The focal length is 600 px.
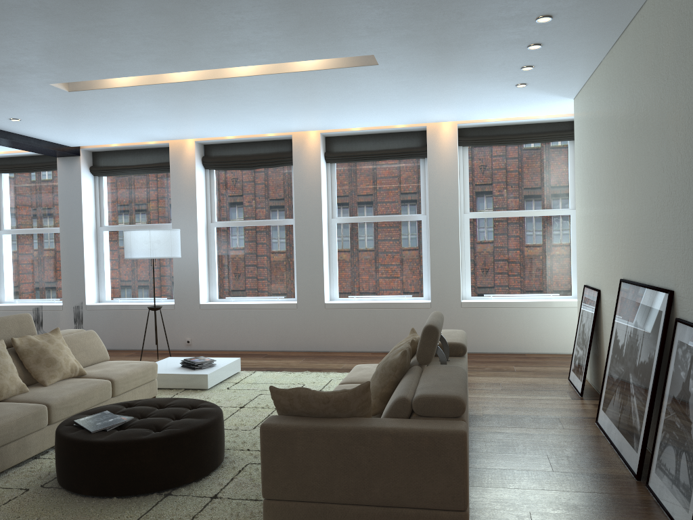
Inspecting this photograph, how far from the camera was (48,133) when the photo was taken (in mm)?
7679

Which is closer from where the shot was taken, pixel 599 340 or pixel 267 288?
pixel 599 340

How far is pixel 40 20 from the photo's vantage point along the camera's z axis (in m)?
3.98

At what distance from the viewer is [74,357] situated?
17.9ft

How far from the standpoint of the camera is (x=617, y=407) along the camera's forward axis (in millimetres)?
4227

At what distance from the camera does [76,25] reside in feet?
13.4

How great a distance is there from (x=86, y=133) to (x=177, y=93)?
2542 mm

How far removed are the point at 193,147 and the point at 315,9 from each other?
5.06m

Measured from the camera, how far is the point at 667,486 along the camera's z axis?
3189 mm

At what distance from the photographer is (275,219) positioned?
344 inches

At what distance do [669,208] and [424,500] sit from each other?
225cm

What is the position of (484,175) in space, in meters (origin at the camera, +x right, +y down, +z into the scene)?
(1.87, -1.14, 8.13)

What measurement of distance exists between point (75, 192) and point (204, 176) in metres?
1.97

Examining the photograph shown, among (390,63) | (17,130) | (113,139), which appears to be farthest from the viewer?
(113,139)

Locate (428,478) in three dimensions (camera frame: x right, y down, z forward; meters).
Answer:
(0.38, 1.01, 2.78)

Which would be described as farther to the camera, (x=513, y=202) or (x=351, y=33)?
(x=513, y=202)

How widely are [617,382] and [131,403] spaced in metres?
3.51

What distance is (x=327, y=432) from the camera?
287cm

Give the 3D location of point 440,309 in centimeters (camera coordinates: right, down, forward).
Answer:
(124, 66, 793)

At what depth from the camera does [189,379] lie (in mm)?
6131

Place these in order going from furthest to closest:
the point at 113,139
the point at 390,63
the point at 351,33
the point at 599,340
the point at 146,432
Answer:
1. the point at 113,139
2. the point at 599,340
3. the point at 390,63
4. the point at 351,33
5. the point at 146,432

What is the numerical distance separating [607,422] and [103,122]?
6202 mm
